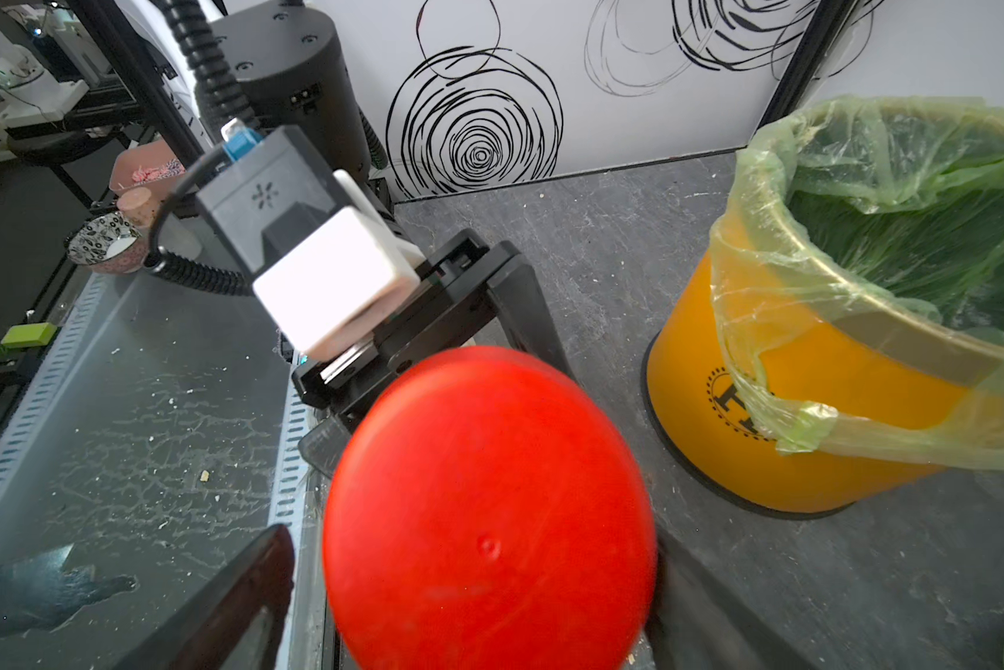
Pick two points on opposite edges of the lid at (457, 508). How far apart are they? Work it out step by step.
True span ≈ 6.1 cm
Edges: (326, 508), (650, 508)
Span in pixels = 650 − 326 = 324 px
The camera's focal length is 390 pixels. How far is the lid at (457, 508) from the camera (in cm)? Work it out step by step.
Distance from the camera = focal length × true span ÷ span in pixels = 390 × 6.1 ÷ 324 = 7.3 cm
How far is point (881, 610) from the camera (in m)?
0.34
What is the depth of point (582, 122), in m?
0.70
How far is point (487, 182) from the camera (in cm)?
76.7
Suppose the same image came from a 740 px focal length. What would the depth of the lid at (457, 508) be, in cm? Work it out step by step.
Distance from the camera = focal length × true span ÷ span in pixels = 740 × 6.1 ÷ 324 = 13.9 cm
